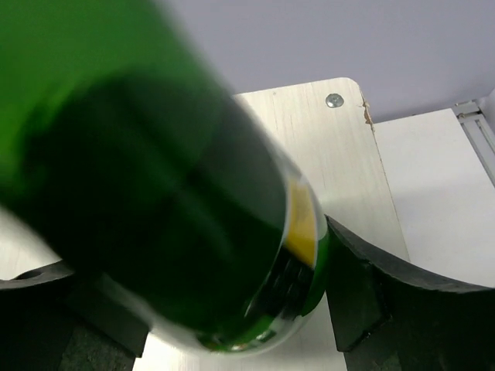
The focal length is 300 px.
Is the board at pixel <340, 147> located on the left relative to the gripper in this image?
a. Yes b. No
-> b.
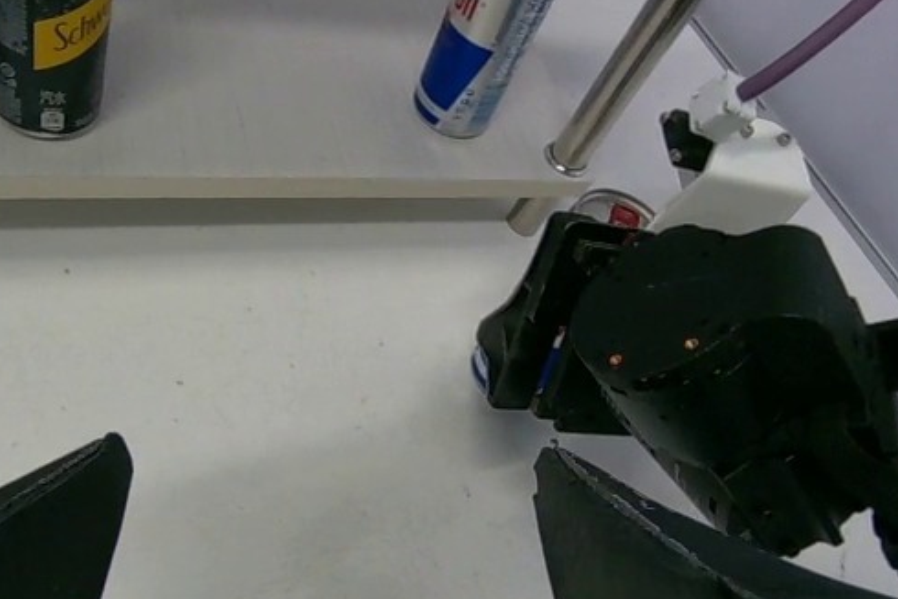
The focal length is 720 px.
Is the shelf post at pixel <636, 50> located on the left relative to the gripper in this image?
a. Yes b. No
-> b.
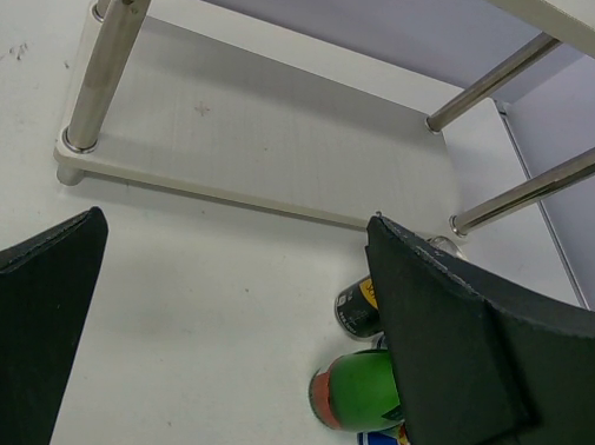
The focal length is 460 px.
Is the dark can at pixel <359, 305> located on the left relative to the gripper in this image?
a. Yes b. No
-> b.
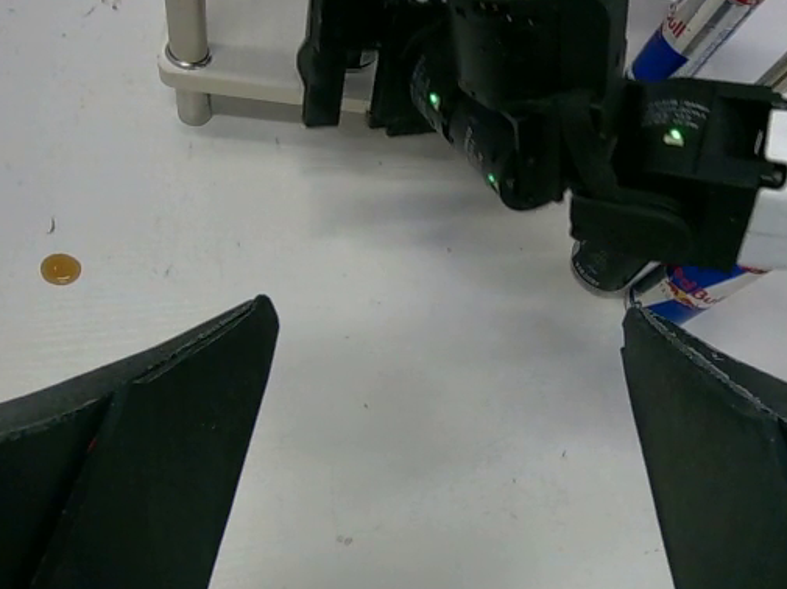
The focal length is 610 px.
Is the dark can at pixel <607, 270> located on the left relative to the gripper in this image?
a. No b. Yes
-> a.
